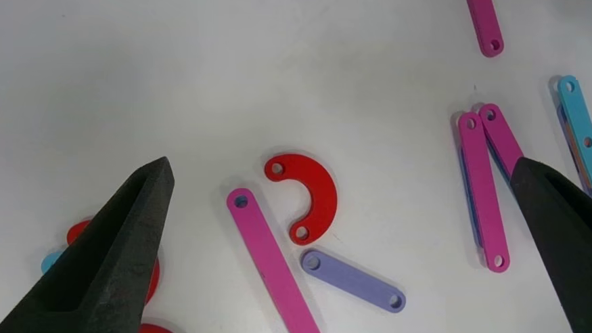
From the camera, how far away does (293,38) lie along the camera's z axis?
0.339 m

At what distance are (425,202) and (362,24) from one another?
0.150 meters

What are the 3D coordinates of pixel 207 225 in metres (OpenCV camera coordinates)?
(-0.063, 0.043, 0.313)

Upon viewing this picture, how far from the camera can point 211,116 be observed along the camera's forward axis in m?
0.322

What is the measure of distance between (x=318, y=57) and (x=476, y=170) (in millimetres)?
153

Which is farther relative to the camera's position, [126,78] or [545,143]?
[545,143]

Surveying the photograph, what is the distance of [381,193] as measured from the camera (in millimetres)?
338

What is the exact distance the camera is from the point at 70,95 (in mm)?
308

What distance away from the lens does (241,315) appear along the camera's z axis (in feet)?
1.018

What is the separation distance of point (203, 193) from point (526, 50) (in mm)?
297

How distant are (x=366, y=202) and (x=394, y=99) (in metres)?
0.086

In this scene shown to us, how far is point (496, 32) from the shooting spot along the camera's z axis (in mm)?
363

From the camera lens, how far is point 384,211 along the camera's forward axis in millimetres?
337

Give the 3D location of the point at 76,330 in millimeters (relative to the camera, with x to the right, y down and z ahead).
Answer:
(-36, 27, 72)

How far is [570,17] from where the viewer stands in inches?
15.19

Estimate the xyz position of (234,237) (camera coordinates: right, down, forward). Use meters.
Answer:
(-0.044, 0.052, 0.316)

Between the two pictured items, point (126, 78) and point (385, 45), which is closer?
point (126, 78)

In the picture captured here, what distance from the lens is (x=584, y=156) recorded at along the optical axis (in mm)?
363

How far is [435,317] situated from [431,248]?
5.4cm

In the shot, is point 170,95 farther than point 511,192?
No

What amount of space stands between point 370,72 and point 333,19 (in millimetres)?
50
